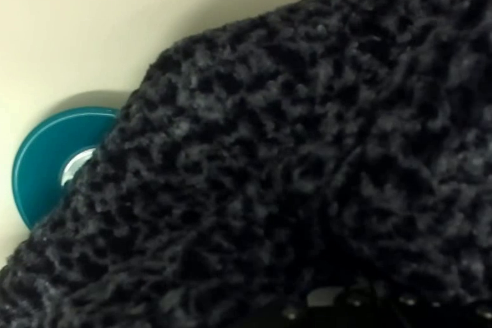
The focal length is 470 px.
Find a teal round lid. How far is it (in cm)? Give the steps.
Position in the image: (46, 171)
Edges: (16, 204), (87, 107)
Size in the image = √((87 − 16)² + (204 − 107)²) = 120 px
True size ≈ 6.8 cm
Depth = focal length × true size / size in the image = 470 × 6.8 / 120 = 26.6 cm
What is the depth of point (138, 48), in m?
0.242
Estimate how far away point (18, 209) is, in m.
0.260
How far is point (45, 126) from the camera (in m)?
0.244
